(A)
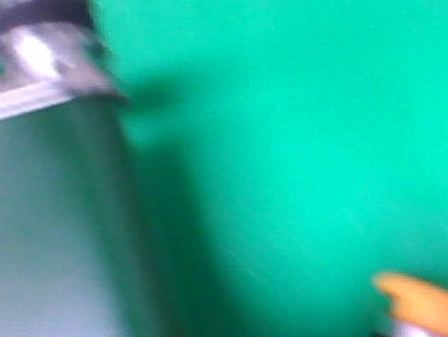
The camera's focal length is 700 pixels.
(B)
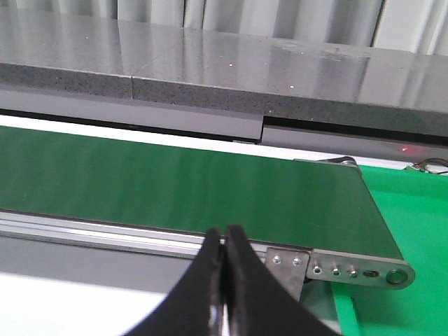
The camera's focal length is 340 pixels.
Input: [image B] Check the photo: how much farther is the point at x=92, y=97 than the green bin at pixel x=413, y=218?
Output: It's 0.14 m deeper.
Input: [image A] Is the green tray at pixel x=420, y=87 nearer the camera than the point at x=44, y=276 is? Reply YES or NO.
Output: NO
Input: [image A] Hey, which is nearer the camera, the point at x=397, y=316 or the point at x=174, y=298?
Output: The point at x=174, y=298.
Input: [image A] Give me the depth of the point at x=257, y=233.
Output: 0.23 m or so.
